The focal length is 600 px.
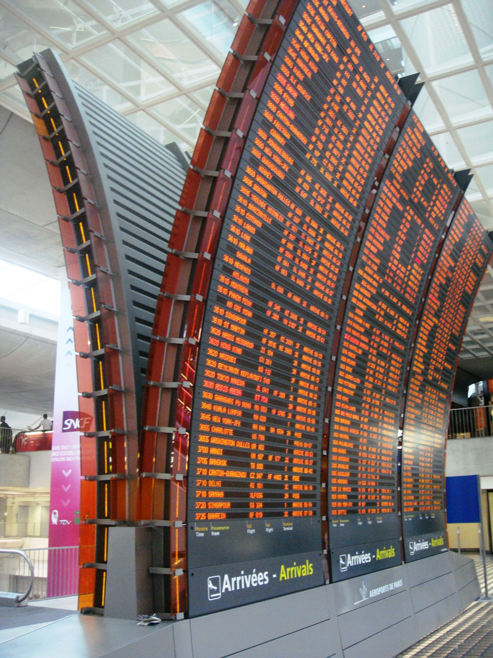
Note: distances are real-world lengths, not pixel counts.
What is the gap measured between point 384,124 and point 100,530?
4.82 metres

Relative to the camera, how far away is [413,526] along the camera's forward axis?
790 centimetres

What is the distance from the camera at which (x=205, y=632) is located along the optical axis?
3910 mm

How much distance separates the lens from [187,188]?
4.48 meters

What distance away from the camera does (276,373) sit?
5.18m

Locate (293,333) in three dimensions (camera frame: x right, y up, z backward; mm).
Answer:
(418, -38, -5383)

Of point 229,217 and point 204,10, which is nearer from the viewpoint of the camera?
point 229,217

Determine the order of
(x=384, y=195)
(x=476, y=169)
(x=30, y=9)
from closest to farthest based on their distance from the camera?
1. (x=384, y=195)
2. (x=30, y=9)
3. (x=476, y=169)

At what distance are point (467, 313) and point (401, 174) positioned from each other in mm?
3982

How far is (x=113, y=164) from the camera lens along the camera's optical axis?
5.44 metres

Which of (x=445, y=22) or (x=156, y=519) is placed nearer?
(x=156, y=519)

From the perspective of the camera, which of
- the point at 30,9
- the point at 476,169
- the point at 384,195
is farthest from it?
the point at 476,169

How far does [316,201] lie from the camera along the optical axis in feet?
17.8

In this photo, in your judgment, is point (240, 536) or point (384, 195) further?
point (384, 195)

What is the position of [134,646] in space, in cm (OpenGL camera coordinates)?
(-64, -180, -341)

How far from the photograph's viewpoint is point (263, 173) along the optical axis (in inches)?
186

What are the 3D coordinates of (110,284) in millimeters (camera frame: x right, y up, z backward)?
(-1082, 355, -4785)

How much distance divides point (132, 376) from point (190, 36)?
756 centimetres

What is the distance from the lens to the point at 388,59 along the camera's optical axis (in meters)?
10.7

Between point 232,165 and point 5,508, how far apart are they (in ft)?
81.6

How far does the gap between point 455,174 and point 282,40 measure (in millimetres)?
4797

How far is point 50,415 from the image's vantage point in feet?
138

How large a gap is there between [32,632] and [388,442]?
493 cm
